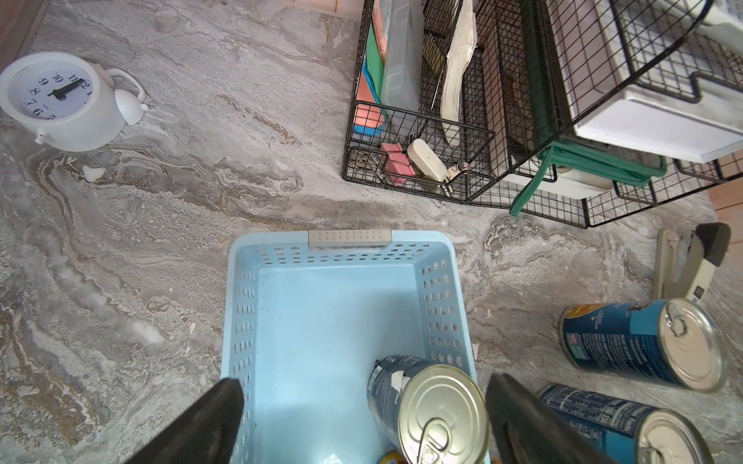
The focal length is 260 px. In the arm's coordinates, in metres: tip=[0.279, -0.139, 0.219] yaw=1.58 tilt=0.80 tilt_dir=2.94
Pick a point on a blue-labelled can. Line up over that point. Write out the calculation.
Blue-labelled can: at (641, 434)
Going straight down, the gripper lands at: (325, 345)
Gap right in the picture ≈ 0.259 m
Gap up in the picture ≈ -0.062 m
Picture right, in the arm's axes = (cos(yaw), sin(yaw)) = (cos(1.58), sin(1.58)) = (-0.009, 1.000)
Picture up, in the arm's axes = (-sin(yaw), cos(yaw)) = (-1.000, -0.009)
Move = gap right · picture right + gap up · picture up = 0.259 · (-0.009, 1.000) + (-0.062) · (-1.000, -0.009) = (0.060, 0.260) m
Goal = tip + move = (0.279, -0.139) + (0.060, 0.260) = (0.339, 0.121) m
Distance to move = √(0.060² + 0.260²) = 0.267 m
Lined up before the move (within 0.02 m)? 0.267 ≥ 0.02, so no
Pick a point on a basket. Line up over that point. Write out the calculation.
Basket: at (339, 298)
Going straight down, the gripper lands at: (325, 345)
Gap right in the picture ≈ 0.013 m
Gap up in the picture ≈ 0.048 m
Picture right, in the arm's axes = (cos(yaw), sin(yaw)) = (cos(1.58), sin(1.58)) = (-0.009, 1.000)
Picture up, in the arm's axes = (-sin(yaw), cos(yaw)) = (-1.000, -0.009)
Move = gap right · picture right + gap up · picture up = 0.013 · (-0.009, 1.000) + 0.048 · (-1.000, -0.009) = (-0.048, 0.013) m
Goal = tip + move = (0.279, -0.139) + (-0.048, 0.013) = (0.231, -0.126) m
Distance to move = √((-0.048)² + 0.013²) = 0.050 m
Lined up before the move (within 0.02 m)? 0.050 ≥ 0.02, so no
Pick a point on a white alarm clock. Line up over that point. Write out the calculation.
White alarm clock: at (58, 94)
Going straight down, the gripper lands at: (325, 345)
Gap right in the picture ≈ -0.288 m
Gap up in the picture ≈ 0.235 m
Picture right, in the arm's axes = (cos(yaw), sin(yaw)) = (cos(1.58), sin(1.58)) = (-0.009, 1.000)
Picture up, in the arm's axes = (-sin(yaw), cos(yaw)) = (-1.000, -0.009)
Move = gap right · picture right + gap up · picture up = -0.288 · (-0.009, 1.000) + 0.235 · (-1.000, -0.009) = (-0.232, -0.290) m
Goal = tip + move = (0.279, -0.139) + (-0.232, -0.290) = (0.047, -0.429) m
Distance to move = √((-0.232)² + (-0.290)²) = 0.371 m
Lined up before the move (within 0.02 m)? 0.371 ≥ 0.02, so no
